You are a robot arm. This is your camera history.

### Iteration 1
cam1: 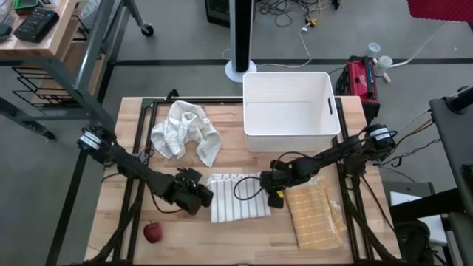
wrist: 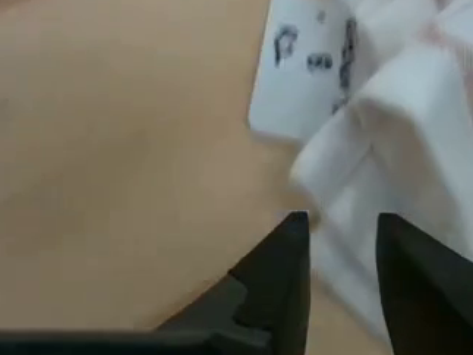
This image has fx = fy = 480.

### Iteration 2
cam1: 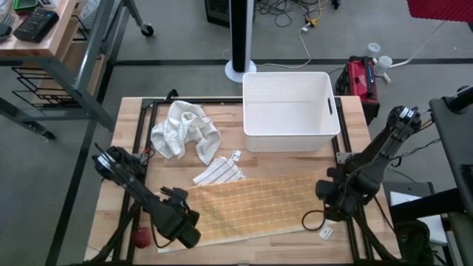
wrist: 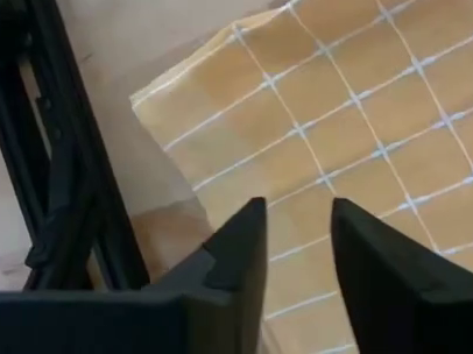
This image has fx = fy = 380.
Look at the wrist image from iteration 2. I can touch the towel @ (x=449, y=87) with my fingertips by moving 3.1 inches to the right, 0.8 inches up and 3.4 inches forward.
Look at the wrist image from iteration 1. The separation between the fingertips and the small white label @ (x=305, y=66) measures 2.3 inches.
